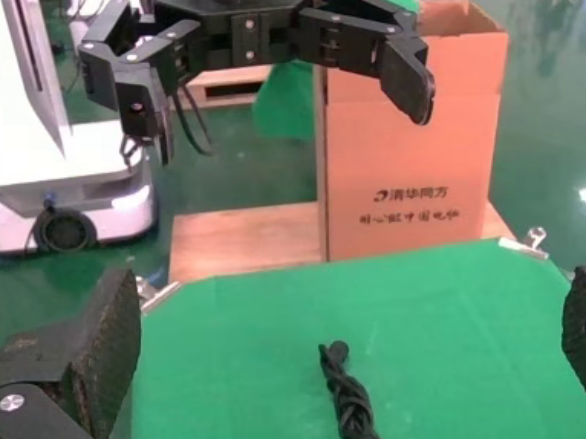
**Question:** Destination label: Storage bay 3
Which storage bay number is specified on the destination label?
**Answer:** The destination label specifies storage bay 3.

**Question:** Depth reading at the surface at (442, 409), in metres? Leave out the unit.
**Answer:** 0.73

**Question:** For my depth test, please say which of the surface at (410, 386) and the surface at (195, 227) is the farther object.
**Answer:** surface at (195, 227)

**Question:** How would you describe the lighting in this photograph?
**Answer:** Bright and fairly even

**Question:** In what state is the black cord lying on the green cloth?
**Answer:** Bundled and twisted together

**Question:** Need to know the nearer one: the tall cardboard carton seen at (412, 141) or the surface at (299, 172).
**Answer:** tall cardboard carton seen at (412, 141)

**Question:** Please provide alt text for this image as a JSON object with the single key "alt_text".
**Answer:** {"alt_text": "A twisted bundle of black cord on a green cloth, with black robotic gripper parts around the edges and a cardboard carton standing behind."}

**Question:** Where along the depth axis is the surface at (576, 129), counting from the camera, in metres? Leave out the unit.
**Answer:** 2.77

